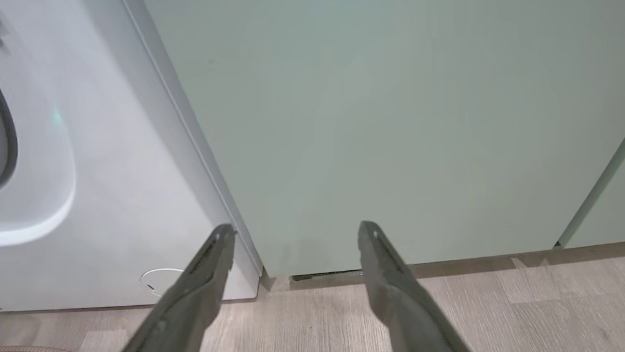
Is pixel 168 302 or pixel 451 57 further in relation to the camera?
pixel 451 57

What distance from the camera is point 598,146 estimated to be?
317 mm

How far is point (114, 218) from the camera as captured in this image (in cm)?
34.6

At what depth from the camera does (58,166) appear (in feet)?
1.020

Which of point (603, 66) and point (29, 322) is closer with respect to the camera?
point (603, 66)

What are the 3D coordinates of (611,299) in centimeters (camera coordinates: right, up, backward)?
(44.8, -18.4, -45.9)

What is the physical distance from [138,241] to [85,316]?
32.2 cm

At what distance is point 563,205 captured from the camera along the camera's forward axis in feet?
1.240

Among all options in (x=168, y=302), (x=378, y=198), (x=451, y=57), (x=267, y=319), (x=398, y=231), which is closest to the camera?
(x=168, y=302)

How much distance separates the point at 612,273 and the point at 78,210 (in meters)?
0.772

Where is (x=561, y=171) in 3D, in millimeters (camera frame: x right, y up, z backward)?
(267, 4, -338)

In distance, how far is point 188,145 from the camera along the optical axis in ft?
0.982

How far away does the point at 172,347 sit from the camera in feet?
0.195

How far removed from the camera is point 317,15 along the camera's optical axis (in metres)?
0.217

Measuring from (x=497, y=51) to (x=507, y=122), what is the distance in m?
0.075

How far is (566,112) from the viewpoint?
28.7 cm

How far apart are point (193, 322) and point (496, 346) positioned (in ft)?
1.664

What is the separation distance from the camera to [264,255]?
415 millimetres

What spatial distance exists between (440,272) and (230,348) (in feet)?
1.203

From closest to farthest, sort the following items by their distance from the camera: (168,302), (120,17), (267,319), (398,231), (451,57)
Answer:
(168,302)
(120,17)
(451,57)
(398,231)
(267,319)

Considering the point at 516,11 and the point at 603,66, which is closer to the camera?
the point at 516,11

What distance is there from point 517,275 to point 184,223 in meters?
0.519

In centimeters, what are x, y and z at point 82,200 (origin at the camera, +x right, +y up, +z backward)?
(-26.0, -2.8, -32.5)
